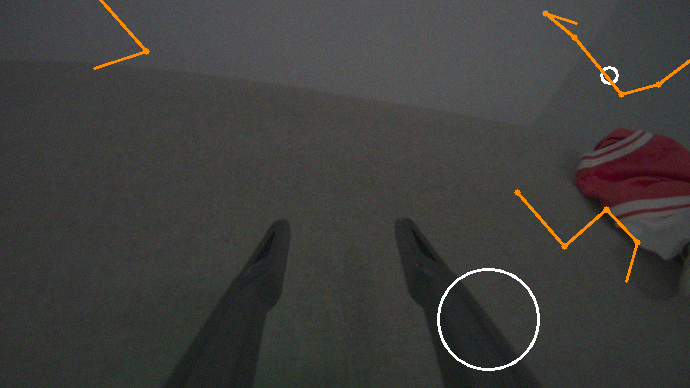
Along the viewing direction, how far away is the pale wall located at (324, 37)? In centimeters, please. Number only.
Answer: 43.6
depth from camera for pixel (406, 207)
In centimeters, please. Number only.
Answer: 18.5
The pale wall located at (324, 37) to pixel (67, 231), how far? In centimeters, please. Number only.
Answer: 42.5
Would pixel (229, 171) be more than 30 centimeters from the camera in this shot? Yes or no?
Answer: No
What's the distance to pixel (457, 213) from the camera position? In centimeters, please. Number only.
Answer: 19.2
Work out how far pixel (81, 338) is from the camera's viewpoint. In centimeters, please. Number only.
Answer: 9.9
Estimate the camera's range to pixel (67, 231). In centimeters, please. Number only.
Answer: 12.7
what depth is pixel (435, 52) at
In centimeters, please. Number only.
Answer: 49.2
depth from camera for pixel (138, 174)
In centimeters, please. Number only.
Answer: 16.2
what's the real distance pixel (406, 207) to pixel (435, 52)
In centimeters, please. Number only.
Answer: 42.7
